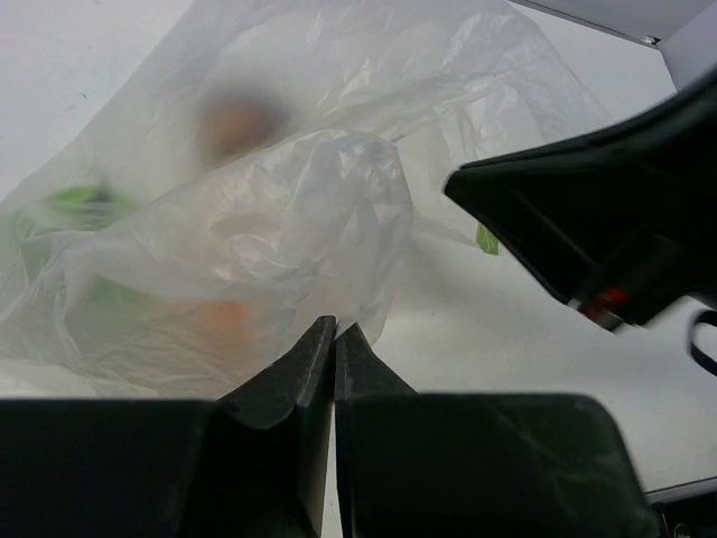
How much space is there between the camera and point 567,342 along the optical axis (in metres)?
0.48

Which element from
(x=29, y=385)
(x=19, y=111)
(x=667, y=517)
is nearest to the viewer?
(x=29, y=385)

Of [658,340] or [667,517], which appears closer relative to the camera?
[667,517]

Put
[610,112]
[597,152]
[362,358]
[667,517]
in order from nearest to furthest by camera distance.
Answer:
[362,358], [597,152], [667,517], [610,112]

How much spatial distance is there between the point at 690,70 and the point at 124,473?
103.9 centimetres

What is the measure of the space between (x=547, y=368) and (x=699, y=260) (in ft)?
1.14

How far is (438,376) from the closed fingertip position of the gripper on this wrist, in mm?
282

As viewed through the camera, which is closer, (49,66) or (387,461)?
(387,461)

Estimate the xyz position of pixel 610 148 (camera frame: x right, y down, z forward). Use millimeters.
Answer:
(88, -44, 148)

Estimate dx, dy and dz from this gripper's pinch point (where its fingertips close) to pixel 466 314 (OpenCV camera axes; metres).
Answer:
(0.120, 0.022, 0.294)

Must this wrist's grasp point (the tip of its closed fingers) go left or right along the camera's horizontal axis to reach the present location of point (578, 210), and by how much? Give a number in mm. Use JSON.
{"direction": "right", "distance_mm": 89}

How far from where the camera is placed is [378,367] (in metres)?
0.10

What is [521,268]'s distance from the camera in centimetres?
49.2

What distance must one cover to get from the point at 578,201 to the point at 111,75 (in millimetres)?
414

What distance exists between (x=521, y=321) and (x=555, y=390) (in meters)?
0.08

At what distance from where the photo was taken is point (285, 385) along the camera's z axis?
87mm

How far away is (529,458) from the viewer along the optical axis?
0.03m

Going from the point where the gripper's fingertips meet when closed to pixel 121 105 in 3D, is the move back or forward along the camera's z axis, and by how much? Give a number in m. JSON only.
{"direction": "forward", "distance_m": 0.235}

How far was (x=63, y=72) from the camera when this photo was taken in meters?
0.38

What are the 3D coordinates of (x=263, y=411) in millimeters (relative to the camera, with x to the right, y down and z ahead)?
(-15, 22, 71)

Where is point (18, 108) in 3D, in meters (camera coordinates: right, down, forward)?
(-0.275, -0.138, 0.355)

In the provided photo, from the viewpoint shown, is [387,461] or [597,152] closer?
[387,461]

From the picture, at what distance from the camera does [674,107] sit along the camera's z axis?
136mm

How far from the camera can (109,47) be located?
40.4 cm

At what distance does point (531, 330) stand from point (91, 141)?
0.46 metres

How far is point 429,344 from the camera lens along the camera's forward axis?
16.38 inches

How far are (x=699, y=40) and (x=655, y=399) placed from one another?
2.195ft
